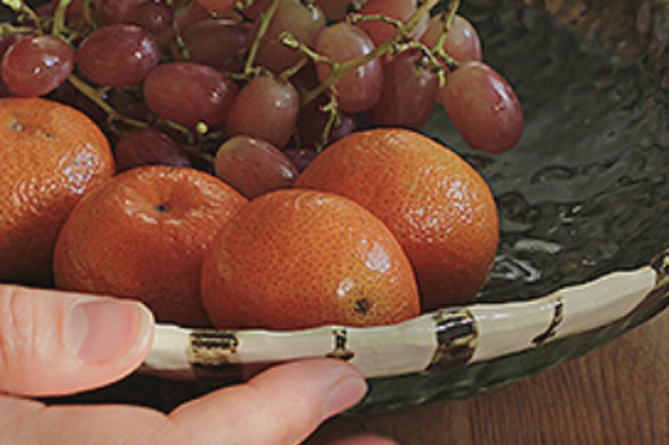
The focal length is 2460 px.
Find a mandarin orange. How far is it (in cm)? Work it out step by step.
Location: (306, 266)
Opposite edges: (205, 262), (411, 269)
Size in the image = sqrt((411 - 205)^2 + (269 - 262)^2) = 206 px
Physical size ≈ 4.6 cm
Distance = focal length * physical size / size in the image = 2460 * 4.6 / 206 = 54.9 cm
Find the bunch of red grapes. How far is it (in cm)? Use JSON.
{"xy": [245, 30], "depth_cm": 63.7}
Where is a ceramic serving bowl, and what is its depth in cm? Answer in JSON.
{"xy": [573, 39], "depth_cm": 67.0}
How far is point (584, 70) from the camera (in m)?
0.66
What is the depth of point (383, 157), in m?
0.58
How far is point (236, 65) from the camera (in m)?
0.64
